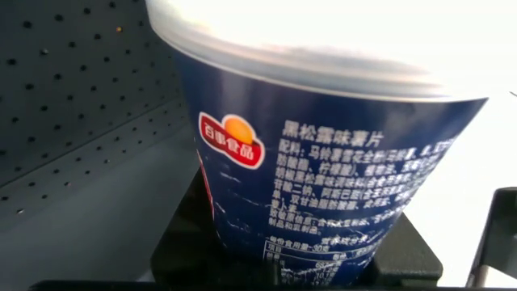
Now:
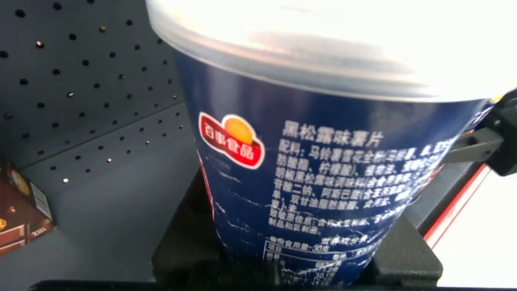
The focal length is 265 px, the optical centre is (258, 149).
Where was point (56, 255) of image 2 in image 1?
out of view
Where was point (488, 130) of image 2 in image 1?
hidden
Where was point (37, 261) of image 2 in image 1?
out of view
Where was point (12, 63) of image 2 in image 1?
out of view
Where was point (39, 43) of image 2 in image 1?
out of view
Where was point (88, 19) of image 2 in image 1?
out of view
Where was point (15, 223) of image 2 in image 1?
out of view
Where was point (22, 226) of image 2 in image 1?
out of view
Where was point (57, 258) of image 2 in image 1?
out of view
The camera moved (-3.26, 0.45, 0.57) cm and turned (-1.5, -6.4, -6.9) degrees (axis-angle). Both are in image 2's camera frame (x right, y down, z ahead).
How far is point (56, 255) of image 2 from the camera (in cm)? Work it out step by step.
In image 1: out of view, so can't triangulate
Estimated depth ~ 26.2 cm
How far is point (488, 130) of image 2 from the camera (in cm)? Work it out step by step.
In image 1: hidden, so can't triangulate
Estimated depth ~ 24.8 cm
